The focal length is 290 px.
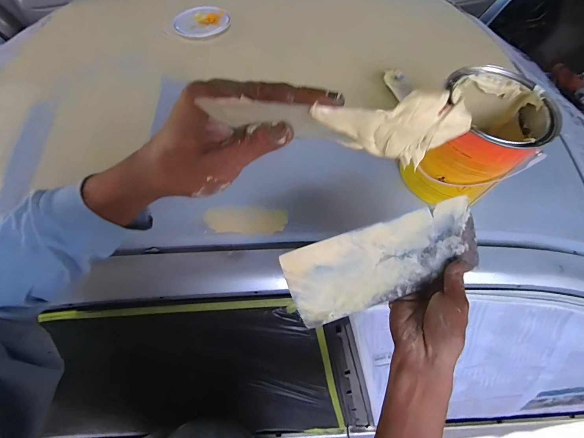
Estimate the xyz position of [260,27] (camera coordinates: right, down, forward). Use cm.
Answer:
(-9.1, -55.3, 84.2)

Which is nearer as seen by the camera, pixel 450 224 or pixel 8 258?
pixel 8 258

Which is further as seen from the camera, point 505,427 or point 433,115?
point 505,427

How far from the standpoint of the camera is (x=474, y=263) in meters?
0.347

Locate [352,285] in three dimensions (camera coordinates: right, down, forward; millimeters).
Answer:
(69, 75, 329)

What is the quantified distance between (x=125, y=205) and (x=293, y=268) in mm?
175

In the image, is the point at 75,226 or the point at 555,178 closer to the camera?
the point at 75,226

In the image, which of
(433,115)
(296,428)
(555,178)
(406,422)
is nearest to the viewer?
(433,115)

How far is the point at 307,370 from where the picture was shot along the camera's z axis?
0.719 meters

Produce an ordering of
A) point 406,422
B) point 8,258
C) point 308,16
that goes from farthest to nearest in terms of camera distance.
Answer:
point 308,16 → point 406,422 → point 8,258

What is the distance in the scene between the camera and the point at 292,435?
2.381ft

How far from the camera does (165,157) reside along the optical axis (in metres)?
0.188

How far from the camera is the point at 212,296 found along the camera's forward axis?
469 mm

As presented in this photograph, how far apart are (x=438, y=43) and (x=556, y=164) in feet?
1.932

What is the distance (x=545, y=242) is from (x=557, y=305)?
4.33 inches

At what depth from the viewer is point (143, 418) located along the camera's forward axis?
657mm

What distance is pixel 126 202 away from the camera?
22.3 cm

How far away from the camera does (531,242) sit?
525 mm

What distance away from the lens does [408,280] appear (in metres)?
0.339

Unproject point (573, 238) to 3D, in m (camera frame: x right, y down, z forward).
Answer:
(0.524, 0.036, 0.540)

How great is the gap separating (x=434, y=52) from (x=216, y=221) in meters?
0.968

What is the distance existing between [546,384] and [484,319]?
0.301 meters

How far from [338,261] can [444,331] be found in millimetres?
125
